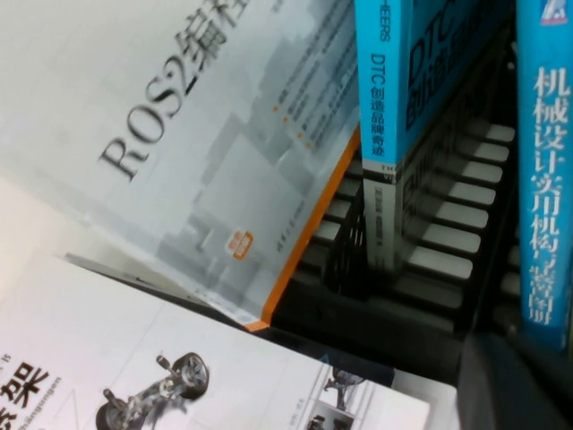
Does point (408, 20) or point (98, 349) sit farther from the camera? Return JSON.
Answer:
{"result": "point (98, 349)"}
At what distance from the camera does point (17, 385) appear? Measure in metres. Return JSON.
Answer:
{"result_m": 0.319}
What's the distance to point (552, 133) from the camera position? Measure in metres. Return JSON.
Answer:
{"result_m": 0.183}
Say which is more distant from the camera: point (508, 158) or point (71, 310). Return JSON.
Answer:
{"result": "point (508, 158)"}
